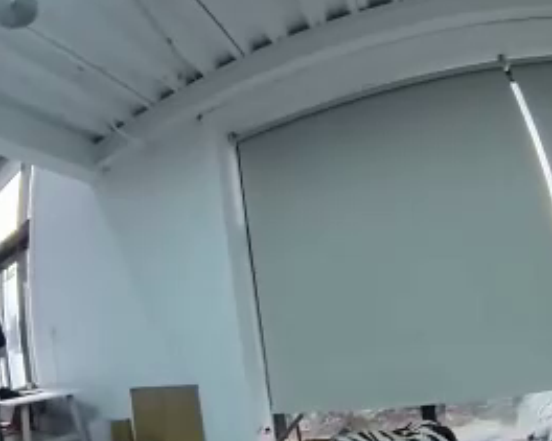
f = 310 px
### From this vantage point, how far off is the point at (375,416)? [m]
1.665

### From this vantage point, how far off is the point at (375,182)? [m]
1.758

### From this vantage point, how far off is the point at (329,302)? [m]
1.676

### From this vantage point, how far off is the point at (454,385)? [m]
1.277

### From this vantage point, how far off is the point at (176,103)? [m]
2.159

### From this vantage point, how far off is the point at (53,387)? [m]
2.322

